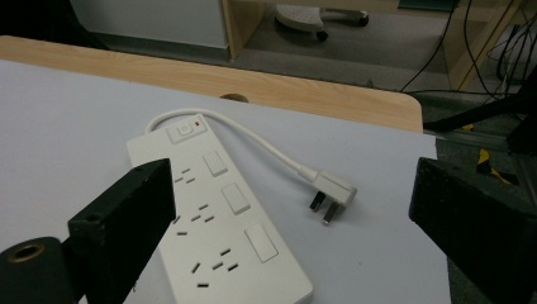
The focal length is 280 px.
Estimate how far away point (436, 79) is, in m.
1.396
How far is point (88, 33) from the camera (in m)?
1.347
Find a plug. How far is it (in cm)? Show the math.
Location: (334, 188)
Endpoints: (312, 178), (341, 207)
Size in the image = √((341 − 312)² + (207 − 178)²) = 41 px
Real size ≈ 3.6 cm
Depth = focal length × real size / size in the image = 280 × 3.6 / 41 = 24.6 cm
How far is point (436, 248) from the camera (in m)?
0.223
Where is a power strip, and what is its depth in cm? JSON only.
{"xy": [232, 264], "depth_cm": 19.7}
